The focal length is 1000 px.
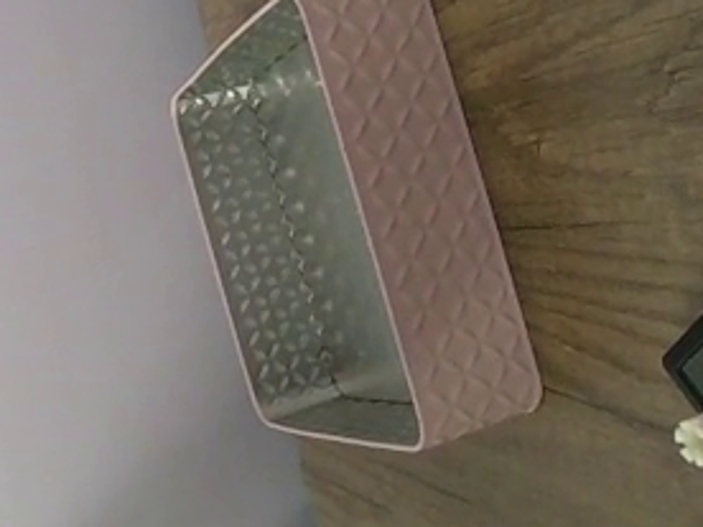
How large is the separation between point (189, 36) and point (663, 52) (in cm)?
40.3

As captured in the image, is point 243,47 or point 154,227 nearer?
point 243,47

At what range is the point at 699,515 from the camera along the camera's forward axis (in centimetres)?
31.8

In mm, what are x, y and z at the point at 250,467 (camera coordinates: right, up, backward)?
(-68, -135, -659)

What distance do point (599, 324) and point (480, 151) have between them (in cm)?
7.5

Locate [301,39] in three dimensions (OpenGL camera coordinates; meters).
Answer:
(-0.023, 0.100, -0.445)

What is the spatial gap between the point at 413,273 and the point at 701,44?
12.2 cm

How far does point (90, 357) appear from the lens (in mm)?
609

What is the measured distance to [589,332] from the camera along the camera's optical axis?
0.339 meters

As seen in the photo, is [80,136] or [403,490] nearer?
[403,490]

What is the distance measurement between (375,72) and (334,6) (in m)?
0.027

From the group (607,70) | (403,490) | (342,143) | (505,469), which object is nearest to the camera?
(607,70)

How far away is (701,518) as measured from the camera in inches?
12.48

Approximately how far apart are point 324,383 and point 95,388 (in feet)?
0.576

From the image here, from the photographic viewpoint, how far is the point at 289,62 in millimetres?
475

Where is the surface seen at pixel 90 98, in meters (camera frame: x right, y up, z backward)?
(-0.162, 0.103, -0.602)

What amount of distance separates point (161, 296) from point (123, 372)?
0.054 meters

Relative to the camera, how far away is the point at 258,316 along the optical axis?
1.658 feet

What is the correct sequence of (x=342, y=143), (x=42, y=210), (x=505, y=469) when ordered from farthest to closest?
(x=42, y=210)
(x=505, y=469)
(x=342, y=143)

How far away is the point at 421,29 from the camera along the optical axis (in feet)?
1.190

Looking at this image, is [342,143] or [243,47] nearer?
[342,143]

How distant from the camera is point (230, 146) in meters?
0.507

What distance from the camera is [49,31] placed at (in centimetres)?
58.9
